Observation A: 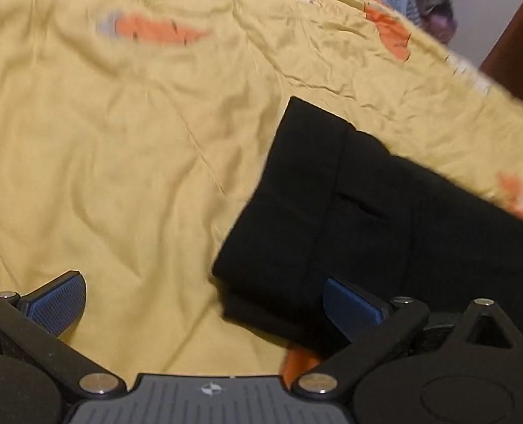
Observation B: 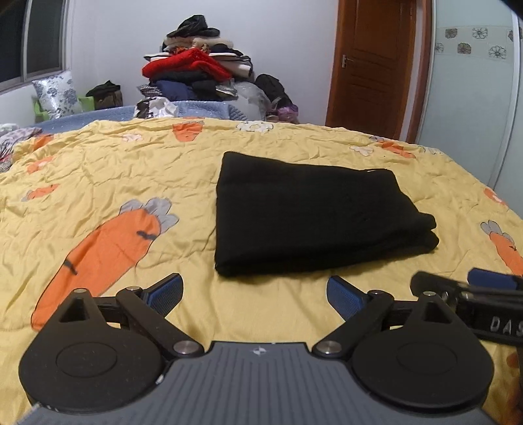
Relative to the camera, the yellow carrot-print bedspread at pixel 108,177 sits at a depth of 35.1 centimeters.
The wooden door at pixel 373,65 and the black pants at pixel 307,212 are 250.8 centimeters apart.
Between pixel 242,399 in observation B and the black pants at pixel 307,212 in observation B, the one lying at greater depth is the black pants at pixel 307,212 in observation B.
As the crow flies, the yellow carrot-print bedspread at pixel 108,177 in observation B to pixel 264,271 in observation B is 31.9 centimeters.
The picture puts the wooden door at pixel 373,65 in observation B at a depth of 189.1 centimeters.
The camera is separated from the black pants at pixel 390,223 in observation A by 22.6 centimeters.
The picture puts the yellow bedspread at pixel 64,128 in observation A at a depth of 18.8 centimeters.
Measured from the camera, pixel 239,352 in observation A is 15.9 centimeters away.
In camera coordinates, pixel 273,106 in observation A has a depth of 27.1 centimeters.
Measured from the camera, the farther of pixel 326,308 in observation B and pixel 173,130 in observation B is pixel 173,130 in observation B.
